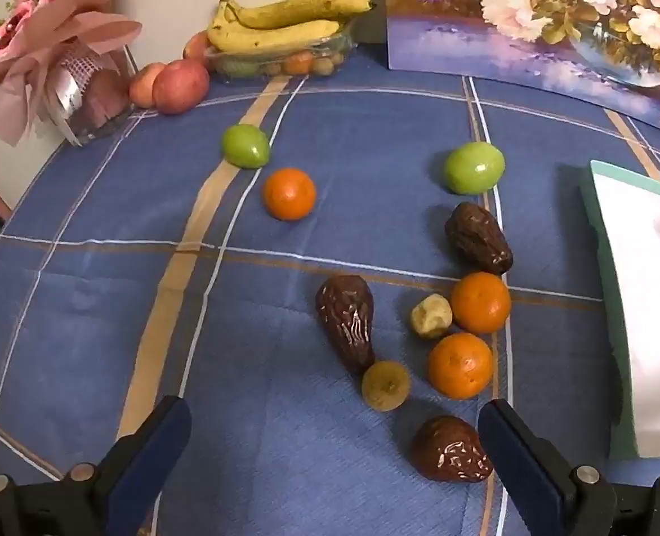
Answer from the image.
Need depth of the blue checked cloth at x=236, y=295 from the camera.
228 mm.
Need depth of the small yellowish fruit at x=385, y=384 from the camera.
166 mm.
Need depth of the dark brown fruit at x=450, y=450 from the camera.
137 mm.
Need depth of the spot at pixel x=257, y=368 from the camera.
199 mm.
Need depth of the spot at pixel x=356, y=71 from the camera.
381 mm.
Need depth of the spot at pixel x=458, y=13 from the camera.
300 mm.
